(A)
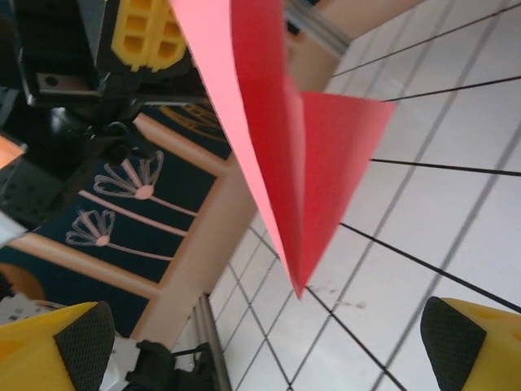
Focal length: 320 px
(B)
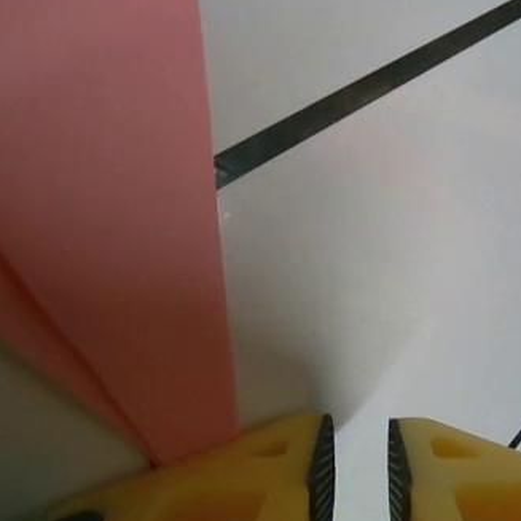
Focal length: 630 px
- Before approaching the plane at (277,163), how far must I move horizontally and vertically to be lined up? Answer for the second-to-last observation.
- For the TCP to aim directly at the plane at (277,163), the required in-plane correction is 0.003 m to the right and 0.039 m up.
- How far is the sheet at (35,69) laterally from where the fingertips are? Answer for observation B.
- With respect to the gripper tips, the lateral displacement of the sheet at (35,69) is 0.030 m to the left.
